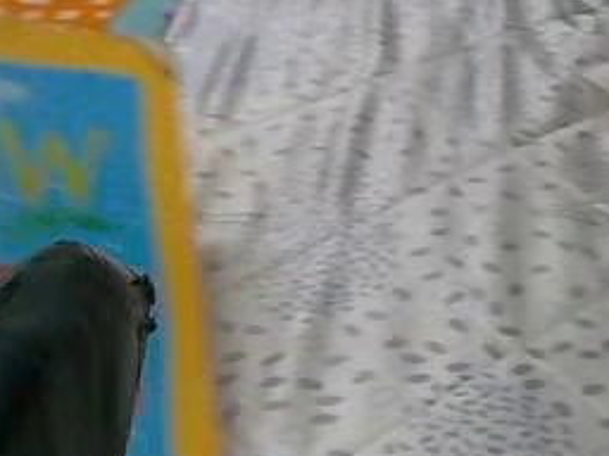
Query: How far away from the viewer does the spot at (186, 388) sit?
Result: About 0.315 metres
Query: What distance separates the spot at (34, 153) from the camera?
Result: About 0.323 metres
Query: what is distance of the spot at (101, 108) to the camera
Result: About 0.342 metres
Query: The spot at (562, 295): how much farther than the spot at (8, 300)?
Result: About 0.291 metres
Query: Need to know if the spot at (507, 89) is further from the camera than the spot at (184, 350).
Result: Yes
